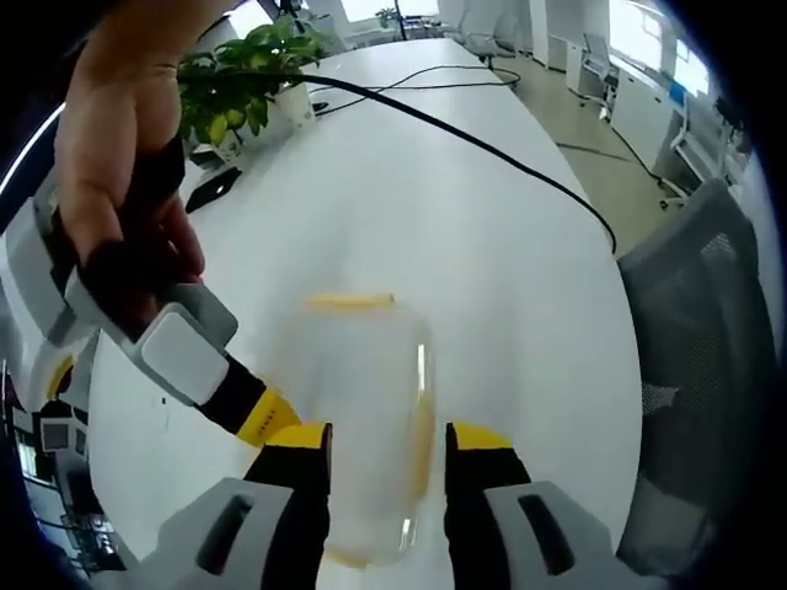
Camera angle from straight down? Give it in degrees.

29°

